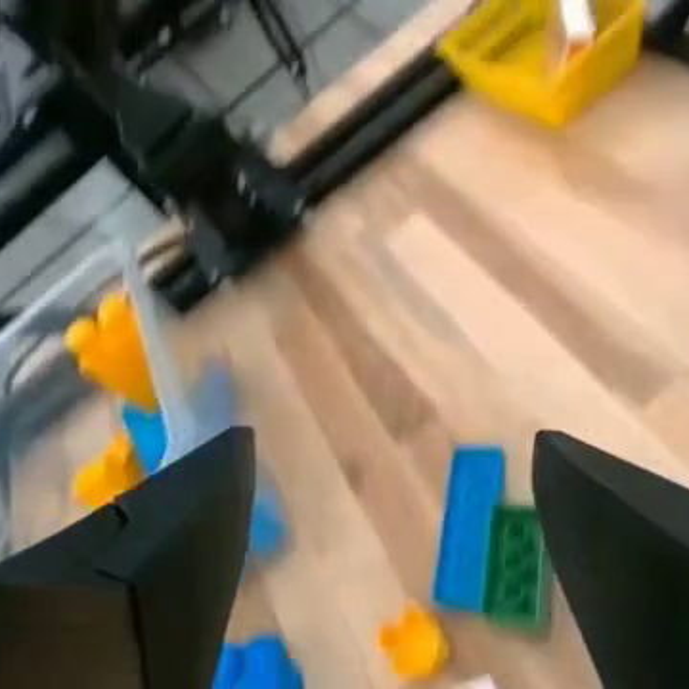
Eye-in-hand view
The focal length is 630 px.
Query: Compute the real length of the long blue block at (479, 460). Report lengths in millimeters. Answer in JSON.
Result: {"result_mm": 99}
Query: the long blue block at (479, 460) how wide
Report lengths in millimeters. Answer in JSON.
Result: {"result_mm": 29}
Query: What is the Euclidean distance between the long blue block at (479, 460) and the green block at (513, 603)? Report lengths in millimeters. Answer in JSON.
Result: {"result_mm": 92}
